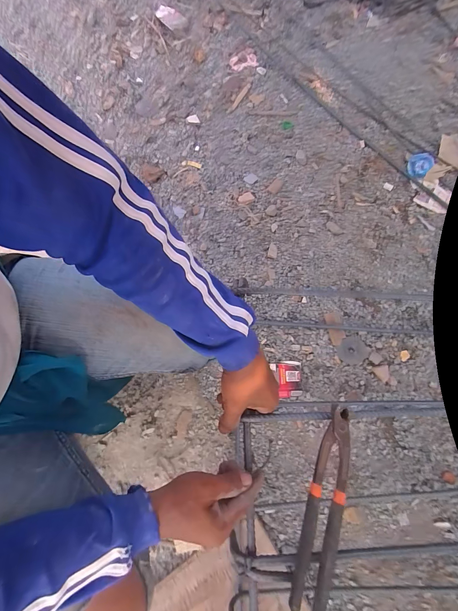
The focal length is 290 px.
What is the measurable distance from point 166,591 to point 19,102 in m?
0.77

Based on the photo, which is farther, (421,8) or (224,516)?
(421,8)

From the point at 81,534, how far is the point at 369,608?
24.30 inches

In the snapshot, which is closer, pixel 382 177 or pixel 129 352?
pixel 129 352

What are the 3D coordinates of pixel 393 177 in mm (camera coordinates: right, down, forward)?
(473, -366, 823)

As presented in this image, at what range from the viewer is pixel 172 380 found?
2.211ft

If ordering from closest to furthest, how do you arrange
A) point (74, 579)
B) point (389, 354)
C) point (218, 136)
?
1. point (74, 579)
2. point (389, 354)
3. point (218, 136)

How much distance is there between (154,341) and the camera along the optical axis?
14.53 inches

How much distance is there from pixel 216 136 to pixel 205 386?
722 mm

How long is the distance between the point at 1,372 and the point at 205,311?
0.729 feet

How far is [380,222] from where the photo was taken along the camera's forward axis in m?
0.79

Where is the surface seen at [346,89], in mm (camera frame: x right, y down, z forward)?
(378, -693, 922)

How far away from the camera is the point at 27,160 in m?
0.19

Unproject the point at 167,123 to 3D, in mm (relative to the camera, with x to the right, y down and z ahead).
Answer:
(-190, -559, 880)

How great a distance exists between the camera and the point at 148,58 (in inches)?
36.73

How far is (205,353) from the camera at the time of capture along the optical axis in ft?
1.15

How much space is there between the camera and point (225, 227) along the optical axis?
78.2 centimetres

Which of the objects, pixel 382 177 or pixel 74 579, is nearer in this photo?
pixel 74 579

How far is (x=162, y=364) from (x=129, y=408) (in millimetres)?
334

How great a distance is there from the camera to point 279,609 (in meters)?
0.54

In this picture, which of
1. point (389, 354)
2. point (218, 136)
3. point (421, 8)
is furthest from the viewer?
point (421, 8)

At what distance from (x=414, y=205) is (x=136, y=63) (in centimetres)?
96.7

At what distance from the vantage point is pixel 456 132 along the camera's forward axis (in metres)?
0.87
